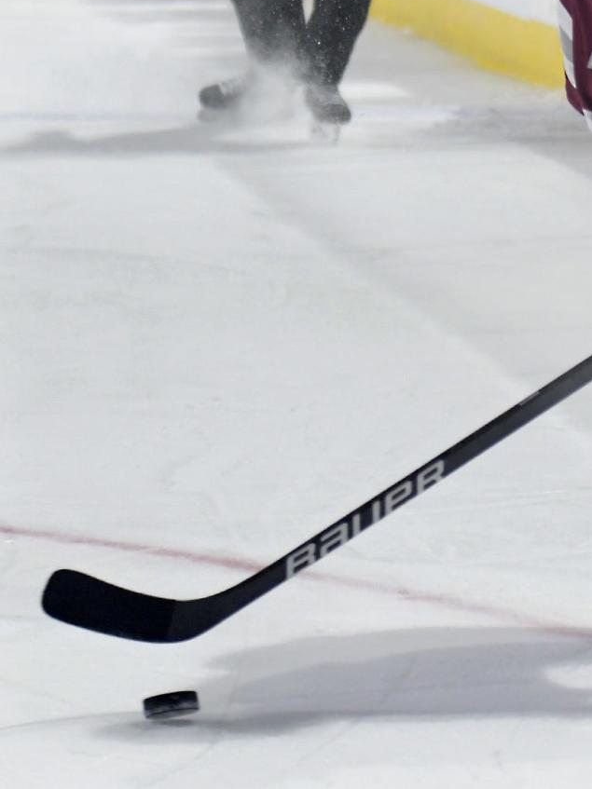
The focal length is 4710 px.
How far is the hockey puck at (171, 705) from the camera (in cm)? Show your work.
Edge pixels: (142, 709), (199, 702)
Physical span ≈ 5.8 cm
Apparent span = √((199 − 142)² + (709 − 702)²) = 57 px
Depth = focal length × physical span / apparent span = 4710 × 5.8 / 57 = 479.3 cm
